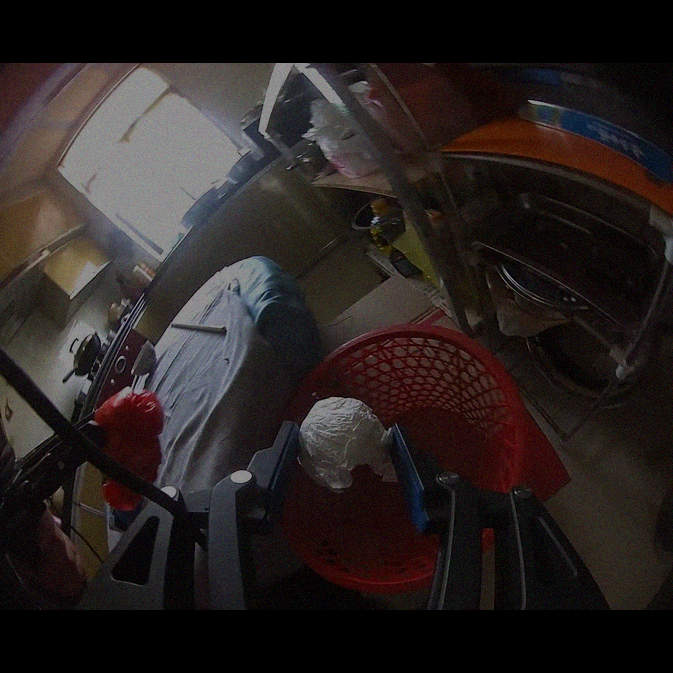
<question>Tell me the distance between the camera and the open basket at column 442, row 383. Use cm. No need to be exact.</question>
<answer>26 cm</answer>
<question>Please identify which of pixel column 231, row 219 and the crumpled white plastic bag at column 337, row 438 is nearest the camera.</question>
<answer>the crumpled white plastic bag at column 337, row 438</answer>
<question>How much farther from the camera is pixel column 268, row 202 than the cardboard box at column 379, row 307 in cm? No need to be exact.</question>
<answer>80 cm</answer>
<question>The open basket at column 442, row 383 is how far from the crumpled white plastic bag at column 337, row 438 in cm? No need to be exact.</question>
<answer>20 cm</answer>
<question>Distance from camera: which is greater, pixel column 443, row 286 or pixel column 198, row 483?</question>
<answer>pixel column 443, row 286</answer>
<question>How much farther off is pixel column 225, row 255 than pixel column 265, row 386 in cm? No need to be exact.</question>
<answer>115 cm</answer>
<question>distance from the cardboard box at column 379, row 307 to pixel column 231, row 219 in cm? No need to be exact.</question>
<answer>130 cm</answer>
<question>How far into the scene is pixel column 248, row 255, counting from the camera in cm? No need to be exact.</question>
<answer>144 cm</answer>
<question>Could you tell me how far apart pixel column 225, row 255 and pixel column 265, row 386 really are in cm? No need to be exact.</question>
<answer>148 cm</answer>
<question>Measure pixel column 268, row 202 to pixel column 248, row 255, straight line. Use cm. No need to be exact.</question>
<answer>35 cm</answer>
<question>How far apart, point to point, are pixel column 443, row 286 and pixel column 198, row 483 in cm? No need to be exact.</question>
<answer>52 cm</answer>
